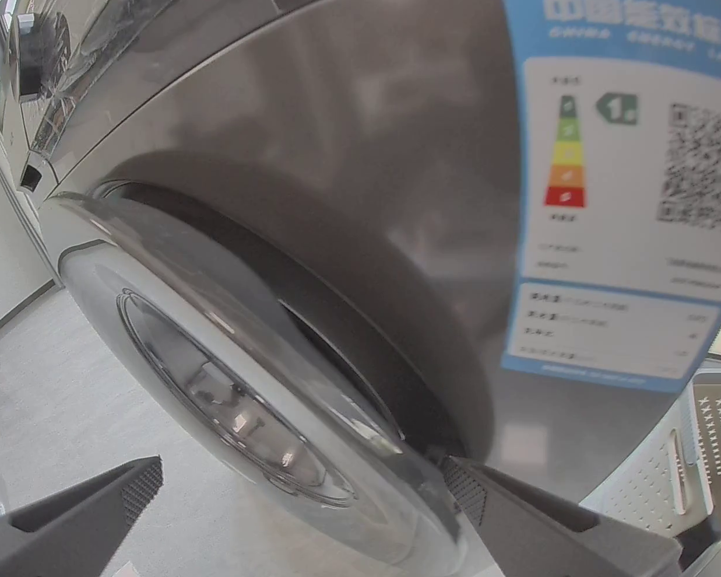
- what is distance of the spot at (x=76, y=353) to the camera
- 122.9 cm
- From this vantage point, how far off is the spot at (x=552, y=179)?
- 6.5 cm
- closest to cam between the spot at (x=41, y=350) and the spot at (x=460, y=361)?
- the spot at (x=460, y=361)
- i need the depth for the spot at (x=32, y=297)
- 209.4 cm
